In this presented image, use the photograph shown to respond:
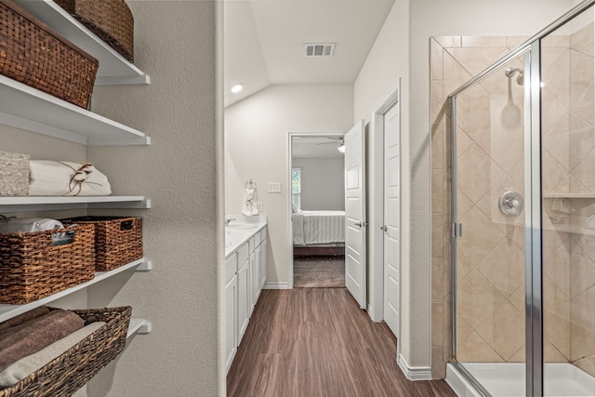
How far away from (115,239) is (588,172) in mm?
1927

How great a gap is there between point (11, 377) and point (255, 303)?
2801mm

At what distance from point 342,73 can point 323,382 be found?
10.7 ft

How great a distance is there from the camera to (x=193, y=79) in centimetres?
145

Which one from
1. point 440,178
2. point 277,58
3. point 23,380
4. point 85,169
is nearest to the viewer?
point 23,380

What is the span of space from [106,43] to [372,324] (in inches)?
115

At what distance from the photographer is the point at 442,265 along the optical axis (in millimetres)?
2141

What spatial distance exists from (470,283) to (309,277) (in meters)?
2.95

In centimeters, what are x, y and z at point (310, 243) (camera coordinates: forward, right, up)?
(616, 25, -82)

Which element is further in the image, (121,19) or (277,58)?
(277,58)

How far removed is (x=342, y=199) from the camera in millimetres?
9492

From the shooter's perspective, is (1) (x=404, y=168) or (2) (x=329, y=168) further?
(2) (x=329, y=168)

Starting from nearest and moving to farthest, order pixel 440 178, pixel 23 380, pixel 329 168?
pixel 23 380 < pixel 440 178 < pixel 329 168

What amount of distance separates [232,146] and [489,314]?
3.41m

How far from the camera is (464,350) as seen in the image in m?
2.05

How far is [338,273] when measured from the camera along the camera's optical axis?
4945 millimetres

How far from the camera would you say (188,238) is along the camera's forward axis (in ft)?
4.79

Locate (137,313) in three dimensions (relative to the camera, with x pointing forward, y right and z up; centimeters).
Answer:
(147, -70, -50)

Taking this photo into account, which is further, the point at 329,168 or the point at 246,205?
the point at 329,168

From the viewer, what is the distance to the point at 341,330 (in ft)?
9.77

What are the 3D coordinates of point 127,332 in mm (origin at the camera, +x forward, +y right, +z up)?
(1330, -672, -530)

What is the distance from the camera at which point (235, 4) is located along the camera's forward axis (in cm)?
244

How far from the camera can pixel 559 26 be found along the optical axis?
1.33 m
